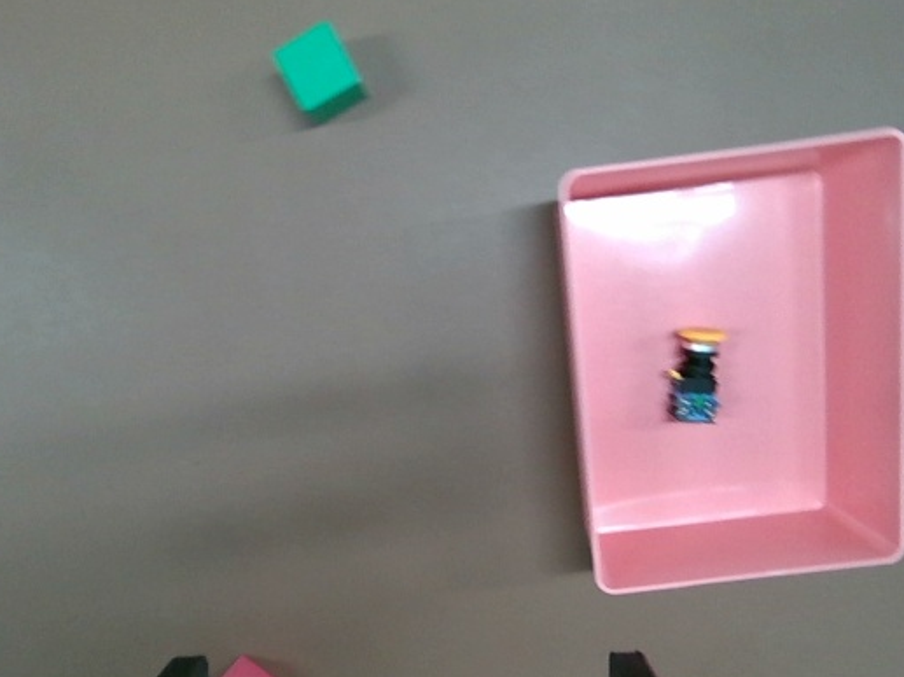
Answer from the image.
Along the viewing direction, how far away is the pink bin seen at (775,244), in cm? 57.0
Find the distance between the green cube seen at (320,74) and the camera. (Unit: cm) 50.4
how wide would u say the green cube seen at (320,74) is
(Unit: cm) 5.1
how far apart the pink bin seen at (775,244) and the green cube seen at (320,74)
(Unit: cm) 39.4
